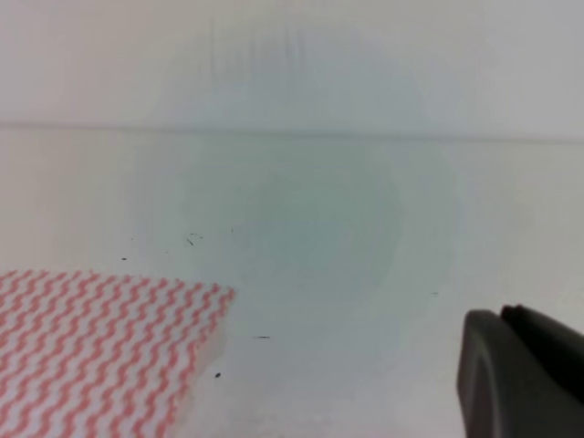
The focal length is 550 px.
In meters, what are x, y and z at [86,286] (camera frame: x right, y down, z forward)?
(-0.149, 0.039, 0.425)

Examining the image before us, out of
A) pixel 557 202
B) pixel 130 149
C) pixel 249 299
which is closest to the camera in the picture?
pixel 249 299

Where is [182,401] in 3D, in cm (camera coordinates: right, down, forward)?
(-5.8, 9.7, 32.6)

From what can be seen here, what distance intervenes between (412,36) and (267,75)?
6.88 inches

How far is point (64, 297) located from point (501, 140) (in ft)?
1.777

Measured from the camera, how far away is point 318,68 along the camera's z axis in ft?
2.198

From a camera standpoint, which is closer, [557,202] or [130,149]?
[557,202]

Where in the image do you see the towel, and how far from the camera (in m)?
(96, 350), 0.363 m

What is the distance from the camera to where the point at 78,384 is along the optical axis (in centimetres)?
33.7

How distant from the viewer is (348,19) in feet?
2.083

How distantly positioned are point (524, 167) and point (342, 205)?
0.234 m

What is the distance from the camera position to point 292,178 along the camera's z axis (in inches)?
23.85

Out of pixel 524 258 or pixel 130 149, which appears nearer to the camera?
pixel 524 258

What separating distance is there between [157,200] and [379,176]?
9.44 inches

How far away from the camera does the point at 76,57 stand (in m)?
0.696

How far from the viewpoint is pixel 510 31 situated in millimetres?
619

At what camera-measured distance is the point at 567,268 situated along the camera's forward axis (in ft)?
1.475

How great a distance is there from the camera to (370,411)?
320 millimetres
